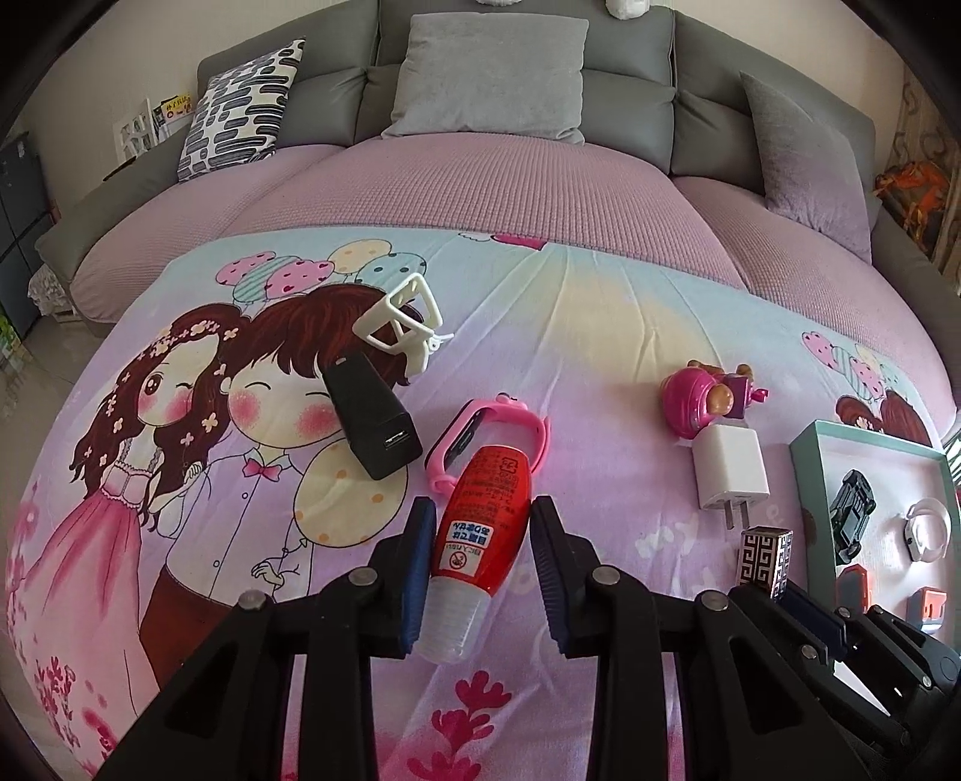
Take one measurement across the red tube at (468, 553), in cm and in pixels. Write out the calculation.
Physical size ≈ 2.5 cm
Opposite edges: (435, 541), (511, 569)
Size in pixels = √((511 - 435)² + (569 - 541)²) = 81 px
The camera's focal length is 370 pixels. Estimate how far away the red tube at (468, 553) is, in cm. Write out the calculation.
Depth = focal length × physical size / size in pixels = 370 × 2.5 / 81 = 11.4 cm
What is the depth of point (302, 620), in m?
0.069
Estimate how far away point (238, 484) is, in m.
0.178
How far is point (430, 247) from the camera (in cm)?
30.4
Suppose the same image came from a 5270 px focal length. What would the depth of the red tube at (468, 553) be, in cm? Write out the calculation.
Depth = focal length × physical size / size in pixels = 5270 × 2.5 / 81 = 162.7 cm
